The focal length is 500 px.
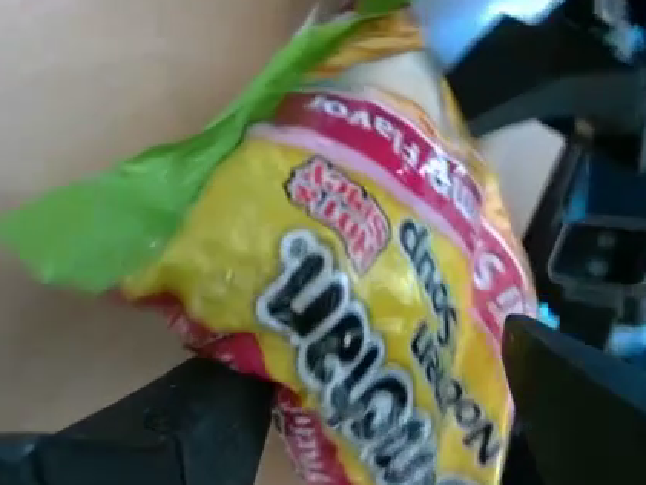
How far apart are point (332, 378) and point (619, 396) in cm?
4.2

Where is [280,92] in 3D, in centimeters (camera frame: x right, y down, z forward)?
(-0.8, -3.0, 10.0)

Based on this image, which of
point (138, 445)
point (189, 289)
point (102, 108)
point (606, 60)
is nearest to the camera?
point (138, 445)

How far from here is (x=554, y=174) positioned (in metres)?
0.28

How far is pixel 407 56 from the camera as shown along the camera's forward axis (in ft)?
0.36

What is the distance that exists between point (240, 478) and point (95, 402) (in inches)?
1.75

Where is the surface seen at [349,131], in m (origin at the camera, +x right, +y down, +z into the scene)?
(0.005, -0.021, 0.092)

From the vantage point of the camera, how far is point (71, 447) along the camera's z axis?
4.0 centimetres

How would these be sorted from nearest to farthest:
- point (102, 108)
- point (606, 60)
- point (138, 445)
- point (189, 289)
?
1. point (138, 445)
2. point (189, 289)
3. point (102, 108)
4. point (606, 60)

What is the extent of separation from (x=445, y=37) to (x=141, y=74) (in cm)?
12.2

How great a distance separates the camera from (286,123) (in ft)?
0.30

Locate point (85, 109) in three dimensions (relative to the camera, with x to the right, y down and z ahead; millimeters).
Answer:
(-48, -27, 102)

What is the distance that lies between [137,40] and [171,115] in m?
0.02

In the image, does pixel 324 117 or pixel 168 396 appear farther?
pixel 324 117

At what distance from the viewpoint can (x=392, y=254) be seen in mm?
88

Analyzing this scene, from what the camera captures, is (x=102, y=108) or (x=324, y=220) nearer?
(x=324, y=220)

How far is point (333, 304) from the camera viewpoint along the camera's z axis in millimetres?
81

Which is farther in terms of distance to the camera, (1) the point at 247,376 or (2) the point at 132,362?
(2) the point at 132,362

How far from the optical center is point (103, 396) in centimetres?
10.8

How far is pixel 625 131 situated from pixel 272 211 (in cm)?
16.3

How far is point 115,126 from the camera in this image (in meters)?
0.11

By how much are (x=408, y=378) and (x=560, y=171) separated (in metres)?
0.24

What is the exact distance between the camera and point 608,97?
0.547 feet
